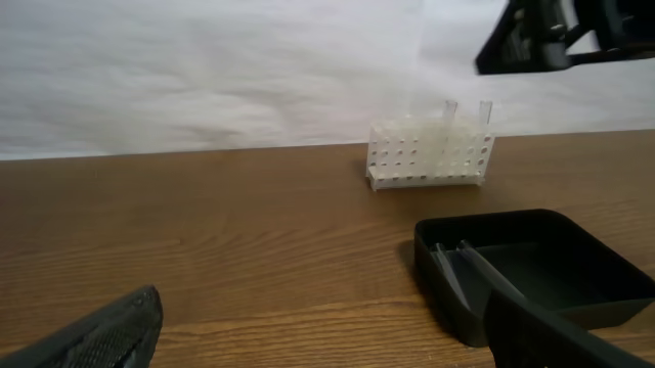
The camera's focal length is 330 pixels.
I need to move sideways to line up with the rack at (431, 153), and the move is 6 inches to the right.
The forward offset of the rack at (431, 153) from the gripper's fingertips along the approach axis is 15 inches.
The left-right offset of the tray at (532, 271) with respect to the end effector is 9 inches to the right.
Along the gripper's pointing direction, the tray at (532, 271) lies ahead of the fingertips by 8 inches.
